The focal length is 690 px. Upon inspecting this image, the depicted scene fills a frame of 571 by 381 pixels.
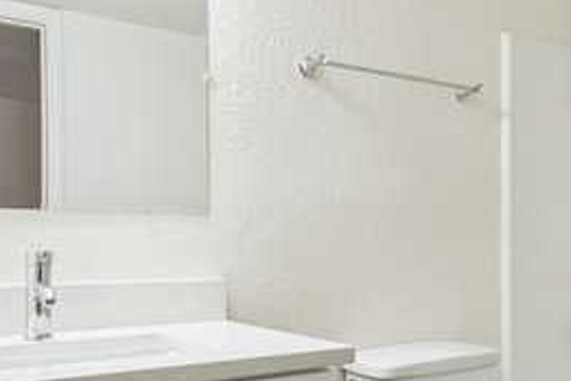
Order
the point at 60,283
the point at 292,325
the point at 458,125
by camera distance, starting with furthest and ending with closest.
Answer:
the point at 458,125 > the point at 292,325 > the point at 60,283

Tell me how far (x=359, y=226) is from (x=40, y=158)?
0.82 metres

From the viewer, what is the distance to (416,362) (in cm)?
168

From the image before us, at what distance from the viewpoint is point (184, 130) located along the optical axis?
1670mm

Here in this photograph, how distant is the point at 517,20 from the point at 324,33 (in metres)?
0.77

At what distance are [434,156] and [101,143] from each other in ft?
3.16

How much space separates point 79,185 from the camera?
5.11ft

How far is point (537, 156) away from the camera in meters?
2.22

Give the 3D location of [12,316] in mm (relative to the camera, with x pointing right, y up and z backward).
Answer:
(-542, -257, -1433)

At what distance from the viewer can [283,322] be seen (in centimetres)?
176

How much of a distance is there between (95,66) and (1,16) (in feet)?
0.66

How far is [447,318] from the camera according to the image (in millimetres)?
2023

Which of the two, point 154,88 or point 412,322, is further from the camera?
point 412,322

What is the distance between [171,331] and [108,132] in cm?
47

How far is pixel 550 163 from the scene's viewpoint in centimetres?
225

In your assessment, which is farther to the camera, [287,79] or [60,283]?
[287,79]

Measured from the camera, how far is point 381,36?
1.99 metres

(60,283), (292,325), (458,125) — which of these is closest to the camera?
(60,283)

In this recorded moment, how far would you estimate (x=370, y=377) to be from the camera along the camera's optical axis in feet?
5.53

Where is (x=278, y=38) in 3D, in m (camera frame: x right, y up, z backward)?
(-0.01, 0.38, -1.82)

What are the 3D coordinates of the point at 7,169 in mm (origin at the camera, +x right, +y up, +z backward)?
(-563, 37, -1495)

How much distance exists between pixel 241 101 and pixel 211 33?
173 mm
